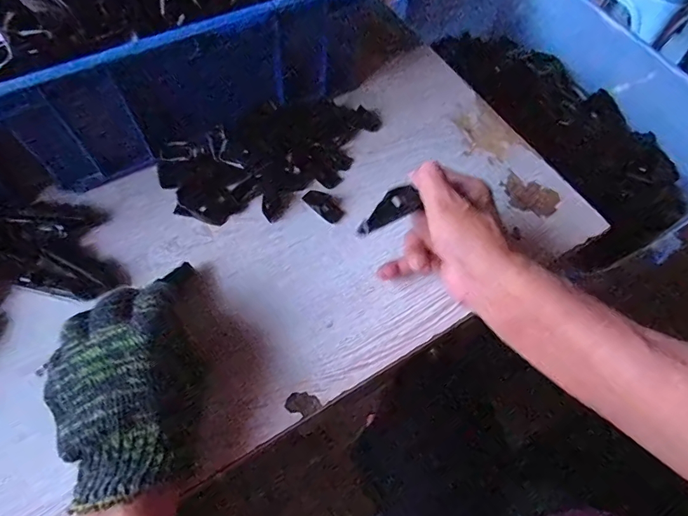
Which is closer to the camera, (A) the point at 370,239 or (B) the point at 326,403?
(B) the point at 326,403

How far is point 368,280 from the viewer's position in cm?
39.6

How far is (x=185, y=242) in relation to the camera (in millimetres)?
406

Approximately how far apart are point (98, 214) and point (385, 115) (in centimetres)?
30.9

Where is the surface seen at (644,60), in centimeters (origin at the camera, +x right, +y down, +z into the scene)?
(44.1, -29.0, 64.1)

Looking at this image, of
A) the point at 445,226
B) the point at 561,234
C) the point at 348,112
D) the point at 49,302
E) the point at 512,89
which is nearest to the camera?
the point at 445,226

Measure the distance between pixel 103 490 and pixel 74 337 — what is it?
0.102 meters

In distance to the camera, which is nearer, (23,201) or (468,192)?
(468,192)

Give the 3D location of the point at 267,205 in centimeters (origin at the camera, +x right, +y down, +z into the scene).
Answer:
(-7.4, -5.1, 42.2)

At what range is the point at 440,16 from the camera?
0.751m

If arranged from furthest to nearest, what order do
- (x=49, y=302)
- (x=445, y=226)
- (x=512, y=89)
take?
(x=512, y=89), (x=49, y=302), (x=445, y=226)

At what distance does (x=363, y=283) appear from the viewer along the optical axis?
0.395m

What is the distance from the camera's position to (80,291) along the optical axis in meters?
0.370

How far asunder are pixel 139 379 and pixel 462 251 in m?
0.238

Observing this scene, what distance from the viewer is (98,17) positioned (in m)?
0.365

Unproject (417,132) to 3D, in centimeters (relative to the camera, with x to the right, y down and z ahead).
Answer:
(8.1, -13.8, 48.0)

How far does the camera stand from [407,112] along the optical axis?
1.612 feet

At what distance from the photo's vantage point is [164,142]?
430 mm

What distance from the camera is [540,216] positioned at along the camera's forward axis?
434mm

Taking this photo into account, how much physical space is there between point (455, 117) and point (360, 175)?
13.6cm

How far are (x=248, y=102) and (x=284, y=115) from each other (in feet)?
0.123

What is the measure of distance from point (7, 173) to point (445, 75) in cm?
45.8

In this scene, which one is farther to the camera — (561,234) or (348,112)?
(348,112)
